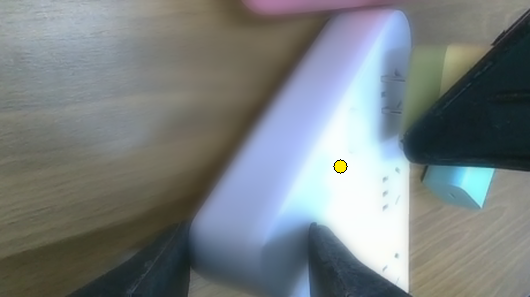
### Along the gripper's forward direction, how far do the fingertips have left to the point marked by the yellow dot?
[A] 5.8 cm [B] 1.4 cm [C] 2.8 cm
[C] 2.8 cm

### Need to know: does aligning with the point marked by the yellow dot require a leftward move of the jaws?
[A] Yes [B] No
[B] No

